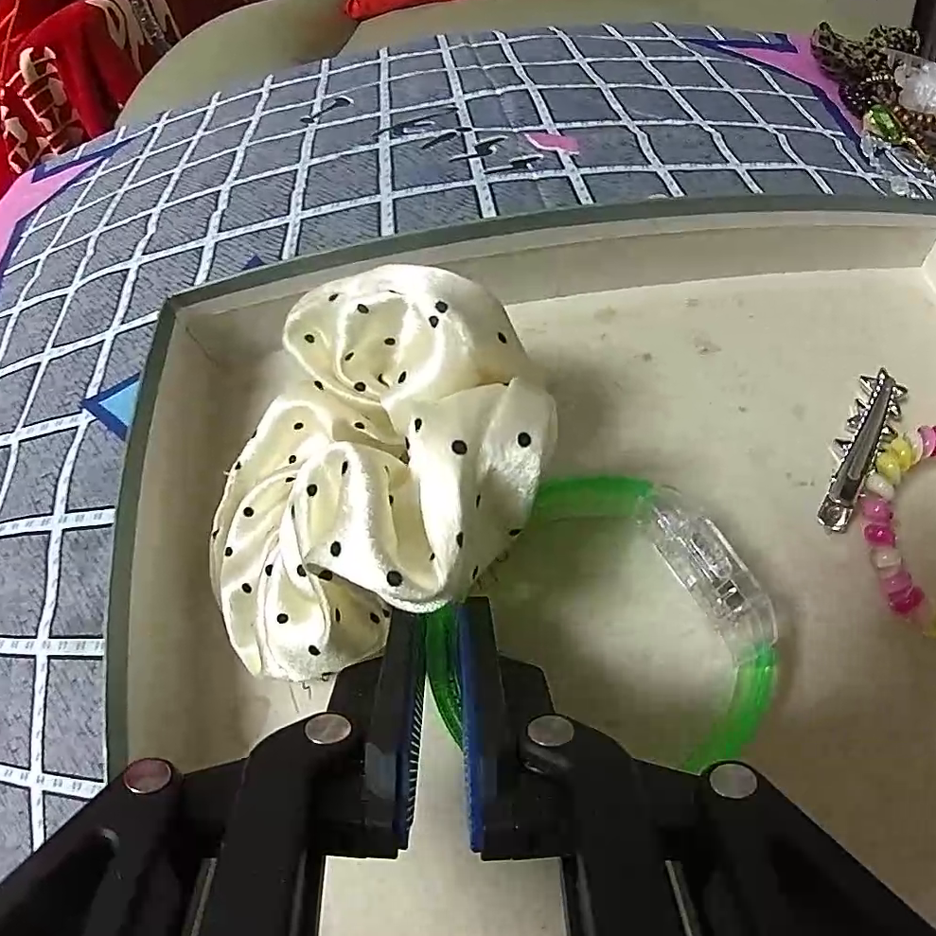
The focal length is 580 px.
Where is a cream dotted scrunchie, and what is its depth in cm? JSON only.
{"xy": [393, 470], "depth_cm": 10.0}
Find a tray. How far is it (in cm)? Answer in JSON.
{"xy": [703, 350], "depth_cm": 16.2}
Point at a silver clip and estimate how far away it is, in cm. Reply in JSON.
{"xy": [876, 406], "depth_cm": 13.9}
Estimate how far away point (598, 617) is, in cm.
13.0
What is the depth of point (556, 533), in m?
0.140
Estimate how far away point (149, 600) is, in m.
0.123
